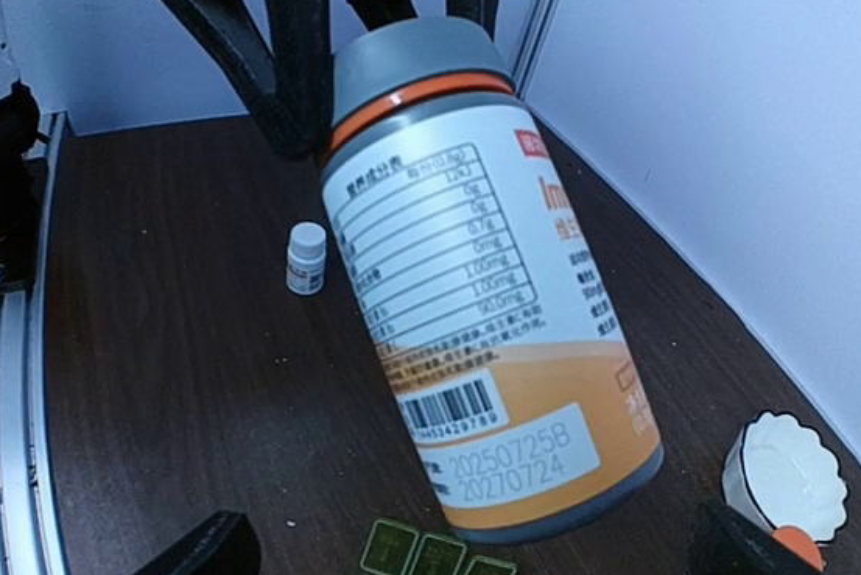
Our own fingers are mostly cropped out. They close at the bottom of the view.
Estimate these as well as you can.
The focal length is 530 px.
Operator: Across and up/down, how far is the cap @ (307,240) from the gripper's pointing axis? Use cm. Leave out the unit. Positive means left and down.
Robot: [+13.0, +6.2]
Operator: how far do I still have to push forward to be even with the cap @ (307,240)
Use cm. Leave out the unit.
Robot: 32.4
